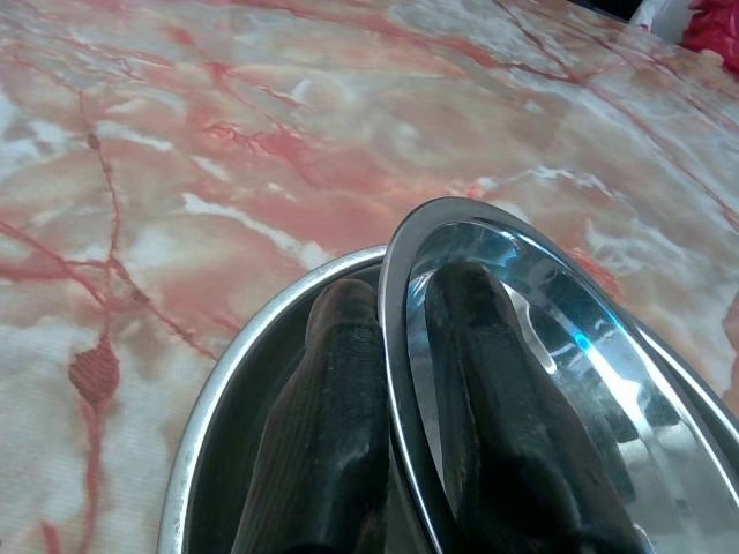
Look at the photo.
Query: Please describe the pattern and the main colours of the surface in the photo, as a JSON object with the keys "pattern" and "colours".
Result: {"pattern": "marbled", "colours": ["red", "pink", "white"]}
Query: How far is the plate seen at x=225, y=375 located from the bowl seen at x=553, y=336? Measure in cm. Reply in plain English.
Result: Straight-line distance, the plate seen at x=225, y=375 to the bowl seen at x=553, y=336: 12.2 centimetres.
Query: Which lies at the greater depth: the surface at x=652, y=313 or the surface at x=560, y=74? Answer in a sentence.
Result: In terms of distance to the camera, between the surface at x=652, y=313 and the surface at x=560, y=74 the larger belongs to the surface at x=560, y=74.
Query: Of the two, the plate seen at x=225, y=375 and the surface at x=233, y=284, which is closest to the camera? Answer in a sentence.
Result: Of the plate seen at x=225, y=375 and the surface at x=233, y=284, the lower depth value goes to the plate seen at x=225, y=375.
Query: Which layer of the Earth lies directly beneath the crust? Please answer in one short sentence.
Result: The mantle lies directly beneath the Earth's crust.
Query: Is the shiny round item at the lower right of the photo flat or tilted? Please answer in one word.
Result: Tilted
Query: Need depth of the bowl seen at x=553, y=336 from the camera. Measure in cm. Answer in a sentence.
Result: From the viewpoint of this photo, the bowl seen at x=553, y=336 is 18.1 centimetres away.
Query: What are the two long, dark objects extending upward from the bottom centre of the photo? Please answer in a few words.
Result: Black gripper fingers
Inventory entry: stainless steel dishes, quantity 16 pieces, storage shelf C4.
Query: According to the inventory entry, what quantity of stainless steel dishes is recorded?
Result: The recorded quantity of stainless steel dishes is 16 pieces.
